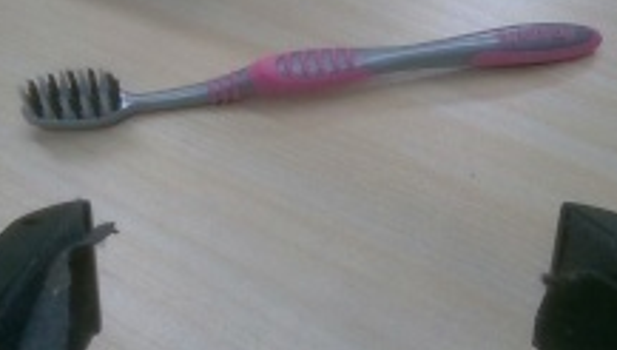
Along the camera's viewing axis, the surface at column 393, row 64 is 7.6 in out.
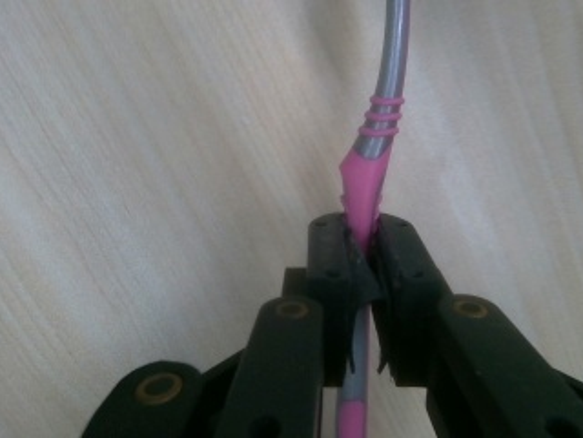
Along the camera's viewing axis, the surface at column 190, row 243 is 5.2 in out.
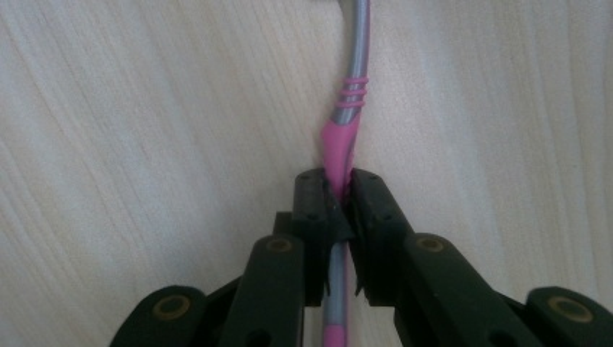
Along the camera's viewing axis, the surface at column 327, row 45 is 3.8 in out.
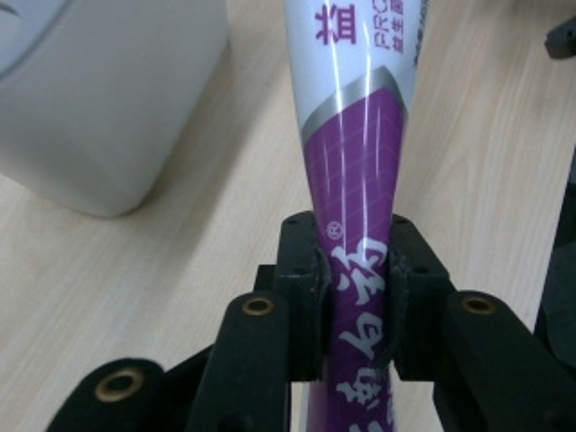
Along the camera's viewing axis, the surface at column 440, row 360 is 2.8 in out.
